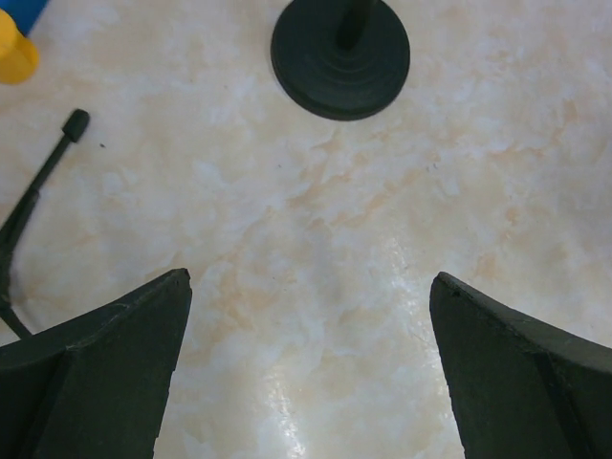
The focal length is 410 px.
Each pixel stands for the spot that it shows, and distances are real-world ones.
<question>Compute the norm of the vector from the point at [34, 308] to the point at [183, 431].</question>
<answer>Around 5.0 in</answer>
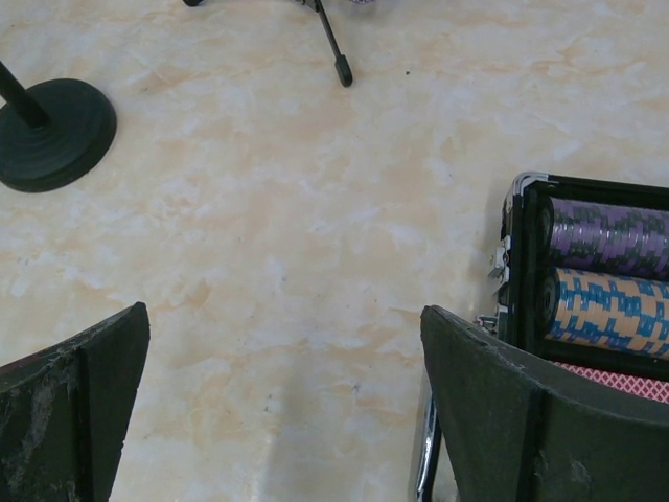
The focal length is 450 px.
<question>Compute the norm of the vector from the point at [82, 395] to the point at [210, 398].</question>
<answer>Around 7.1 in</answer>
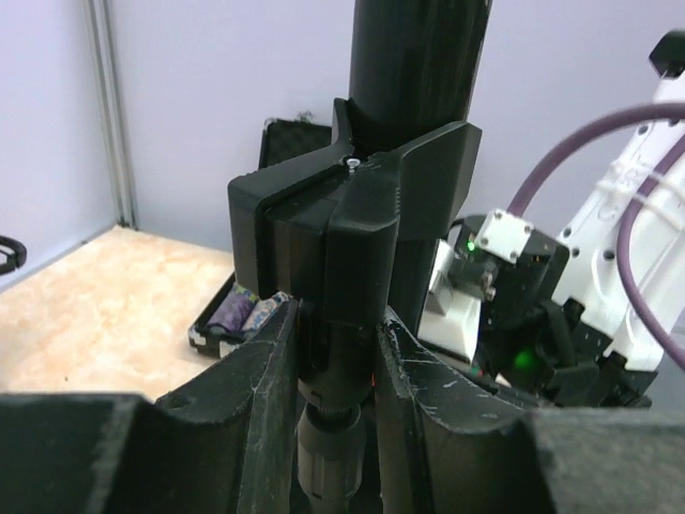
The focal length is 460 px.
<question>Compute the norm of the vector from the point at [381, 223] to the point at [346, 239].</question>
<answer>Around 0.3 in</answer>
